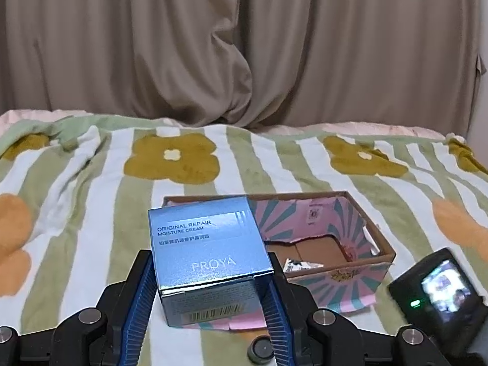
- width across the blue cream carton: 4 cm
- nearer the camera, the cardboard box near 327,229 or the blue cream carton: the blue cream carton
